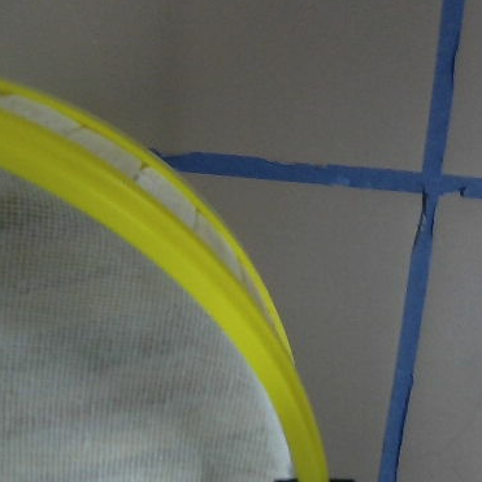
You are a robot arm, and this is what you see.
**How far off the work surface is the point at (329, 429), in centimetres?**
0.0 cm

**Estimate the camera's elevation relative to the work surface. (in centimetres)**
28.9 cm

